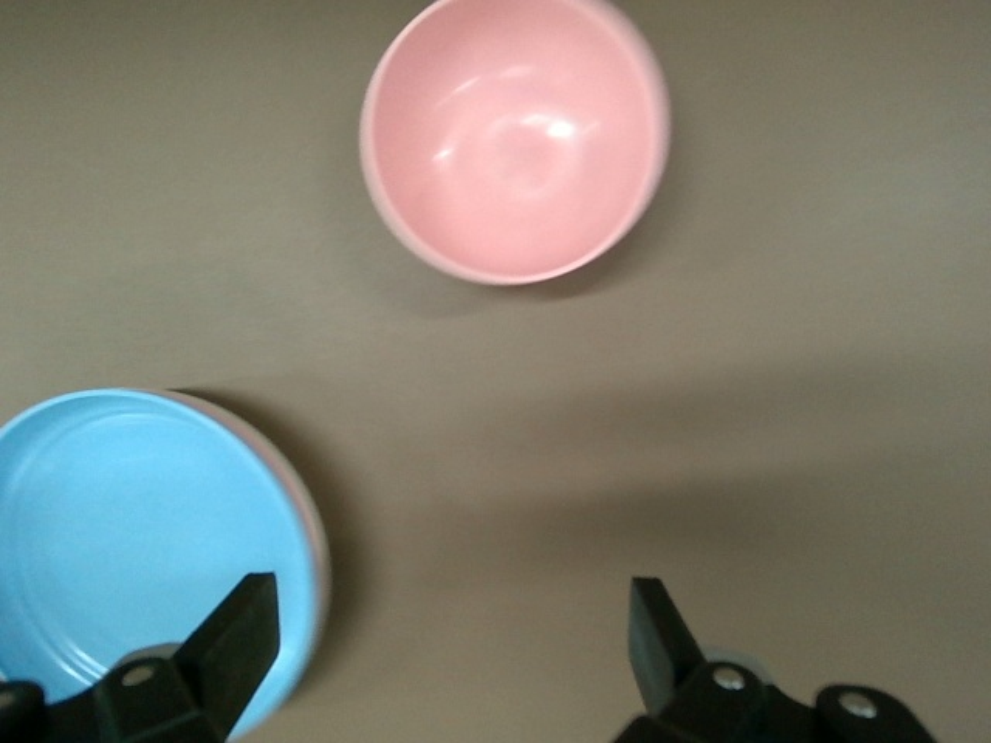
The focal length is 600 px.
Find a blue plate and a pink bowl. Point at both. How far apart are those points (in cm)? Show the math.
Blue plate: at (143, 499), depth ≈ 33.3 cm
Pink bowl: at (517, 123), depth ≈ 31.2 cm
Offset in the image plane ≈ 29.0 cm
Depth offset = 33.3 - 31.2 = 2.1 cm
Total distance = √(offset in the image plane² + depth offset²) = √(29.0² + 2.1²) = 29.1 cm
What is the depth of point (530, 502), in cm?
33.7
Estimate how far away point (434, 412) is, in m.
0.337
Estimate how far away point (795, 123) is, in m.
0.315
